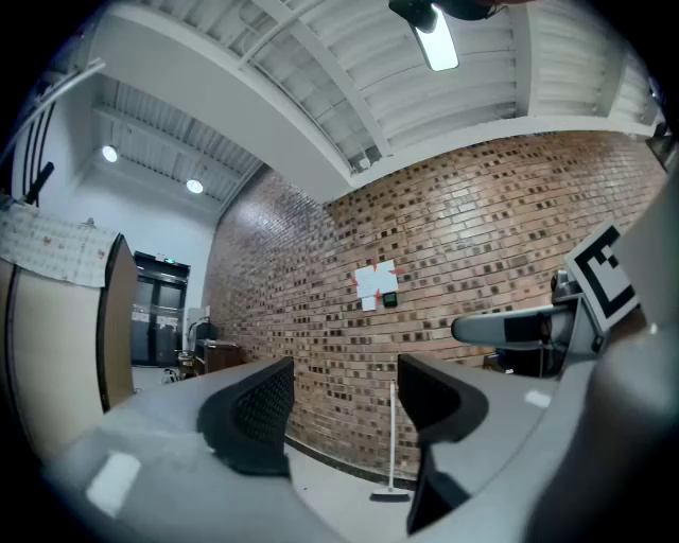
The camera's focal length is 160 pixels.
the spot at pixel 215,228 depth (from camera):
4888mm
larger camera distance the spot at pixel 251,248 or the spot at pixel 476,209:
the spot at pixel 251,248
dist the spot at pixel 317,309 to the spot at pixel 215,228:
6138mm
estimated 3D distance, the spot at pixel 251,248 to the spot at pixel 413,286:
2476mm
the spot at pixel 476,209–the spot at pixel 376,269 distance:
779mm
